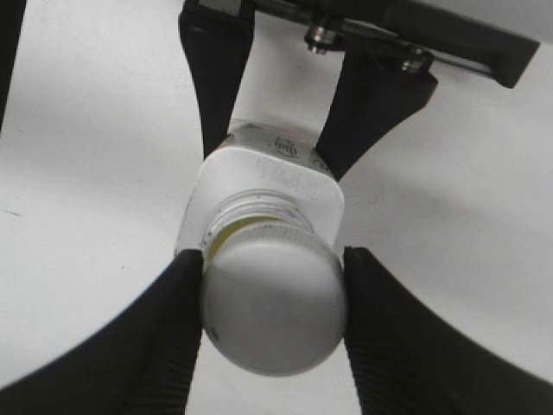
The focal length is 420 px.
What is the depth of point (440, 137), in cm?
25.2
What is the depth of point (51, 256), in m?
0.252
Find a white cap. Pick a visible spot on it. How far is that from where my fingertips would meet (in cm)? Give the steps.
Where the fingertips would meet: at (274, 280), depth ≈ 12.1 cm
White cap: at (273, 296), depth ≈ 10.9 cm
Ahead = object depth - fingertip depth = 10.9 - 12.1 = -1.2 cm
Right of the fingertips ≈ 0.0 cm
Down from the fingertips ≈ 0.1 cm
Total distance = √(ahead² + right² + down²) = √((-1.2)² + 0.0² + 0.1²) = 1.2 cm
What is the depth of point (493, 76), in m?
0.169
